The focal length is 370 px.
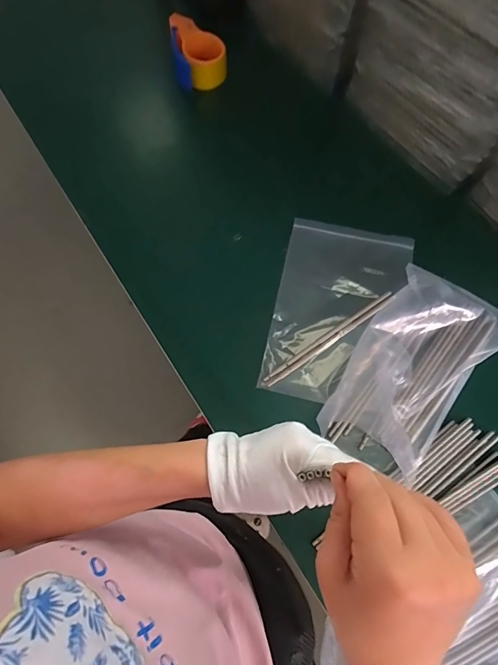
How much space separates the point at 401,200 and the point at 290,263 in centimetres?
38.2

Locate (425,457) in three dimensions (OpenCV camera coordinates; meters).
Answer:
(0.233, 0.165, 0.494)

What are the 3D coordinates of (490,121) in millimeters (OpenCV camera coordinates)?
(325, -284, 511)

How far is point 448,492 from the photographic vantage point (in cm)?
48.1

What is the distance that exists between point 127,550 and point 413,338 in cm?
44.5

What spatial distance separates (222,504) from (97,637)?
0.357 ft

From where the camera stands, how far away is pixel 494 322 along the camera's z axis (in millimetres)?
550

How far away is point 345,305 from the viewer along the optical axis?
0.583 m

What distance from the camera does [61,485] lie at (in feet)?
0.909

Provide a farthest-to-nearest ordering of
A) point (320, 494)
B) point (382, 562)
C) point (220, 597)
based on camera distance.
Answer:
point (220, 597) > point (320, 494) > point (382, 562)

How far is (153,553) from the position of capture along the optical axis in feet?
1.059

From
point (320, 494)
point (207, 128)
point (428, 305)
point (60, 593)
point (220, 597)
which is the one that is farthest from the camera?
point (207, 128)

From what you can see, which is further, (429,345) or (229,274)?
(229,274)

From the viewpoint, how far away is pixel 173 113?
3.451 feet

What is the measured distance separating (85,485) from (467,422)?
18.90 inches

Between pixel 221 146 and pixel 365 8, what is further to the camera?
pixel 221 146

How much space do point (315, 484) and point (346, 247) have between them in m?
0.429

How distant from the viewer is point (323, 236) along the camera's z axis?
0.612 m

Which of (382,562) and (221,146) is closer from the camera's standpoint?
(382,562)

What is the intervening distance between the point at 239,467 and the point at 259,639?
0.605 ft

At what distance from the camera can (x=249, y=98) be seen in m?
0.981

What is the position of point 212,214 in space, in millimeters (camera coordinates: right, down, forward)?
(-134, -428, 1351)

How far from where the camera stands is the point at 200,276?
1.491m
